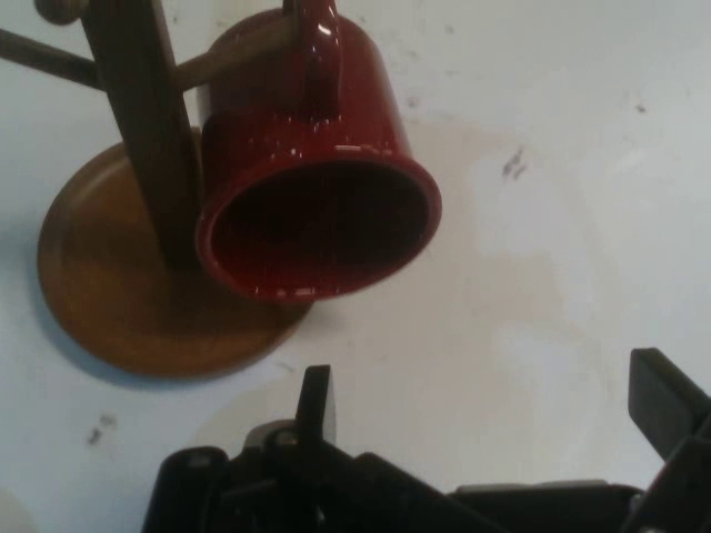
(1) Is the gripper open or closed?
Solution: It is open.
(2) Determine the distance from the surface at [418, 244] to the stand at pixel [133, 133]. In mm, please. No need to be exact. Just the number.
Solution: 124
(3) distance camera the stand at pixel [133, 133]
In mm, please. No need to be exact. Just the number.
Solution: 267
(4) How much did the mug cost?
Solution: Can't tell from the photo.
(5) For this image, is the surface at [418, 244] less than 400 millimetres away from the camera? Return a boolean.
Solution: True
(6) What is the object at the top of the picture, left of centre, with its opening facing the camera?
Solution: A red mug.
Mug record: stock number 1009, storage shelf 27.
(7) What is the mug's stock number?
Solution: 1009
